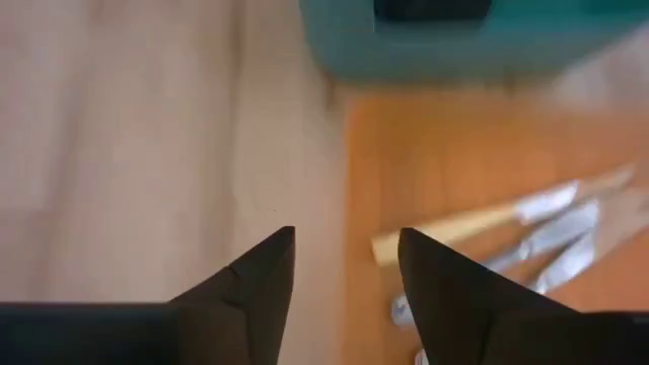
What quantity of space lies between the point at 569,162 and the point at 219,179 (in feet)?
0.870

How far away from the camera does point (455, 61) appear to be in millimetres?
225

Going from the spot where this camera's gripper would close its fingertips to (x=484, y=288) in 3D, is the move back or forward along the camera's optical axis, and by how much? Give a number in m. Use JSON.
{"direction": "back", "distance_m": 0.043}

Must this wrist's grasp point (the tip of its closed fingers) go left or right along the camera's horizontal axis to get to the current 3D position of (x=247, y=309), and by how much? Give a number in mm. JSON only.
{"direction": "left", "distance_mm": 24}

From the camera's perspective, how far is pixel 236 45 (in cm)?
26.0

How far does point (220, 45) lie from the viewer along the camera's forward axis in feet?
0.853

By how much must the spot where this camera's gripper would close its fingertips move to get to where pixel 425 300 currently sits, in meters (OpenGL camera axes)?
(0.017, -0.012, 0.024)

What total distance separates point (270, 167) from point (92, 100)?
14.5cm

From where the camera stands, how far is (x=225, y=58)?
0.258m

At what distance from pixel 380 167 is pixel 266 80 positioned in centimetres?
11.1

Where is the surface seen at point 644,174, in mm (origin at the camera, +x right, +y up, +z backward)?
(246, 7, -249)

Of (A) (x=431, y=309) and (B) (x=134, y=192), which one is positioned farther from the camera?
(B) (x=134, y=192)

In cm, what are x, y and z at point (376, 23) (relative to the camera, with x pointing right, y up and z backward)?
(3.1, 9.1, -18.4)

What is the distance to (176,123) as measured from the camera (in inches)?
9.65

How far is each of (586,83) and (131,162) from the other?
14.17 inches

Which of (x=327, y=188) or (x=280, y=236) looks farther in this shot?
(x=327, y=188)

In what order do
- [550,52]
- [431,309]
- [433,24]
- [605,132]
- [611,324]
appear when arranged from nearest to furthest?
1. [611,324]
2. [431,309]
3. [433,24]
4. [550,52]
5. [605,132]

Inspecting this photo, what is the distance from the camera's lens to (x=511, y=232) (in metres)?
0.238

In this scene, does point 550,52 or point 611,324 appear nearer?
point 611,324

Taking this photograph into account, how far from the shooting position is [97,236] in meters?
0.226

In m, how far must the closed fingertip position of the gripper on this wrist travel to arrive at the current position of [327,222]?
0.126

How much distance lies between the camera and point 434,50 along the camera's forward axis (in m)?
0.207

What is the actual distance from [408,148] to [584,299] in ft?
0.539

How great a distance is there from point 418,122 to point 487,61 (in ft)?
0.201

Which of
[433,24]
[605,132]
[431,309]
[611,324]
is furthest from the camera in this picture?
[605,132]

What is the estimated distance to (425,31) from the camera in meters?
0.190

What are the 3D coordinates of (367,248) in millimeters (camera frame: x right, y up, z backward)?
(32, -45, -232)
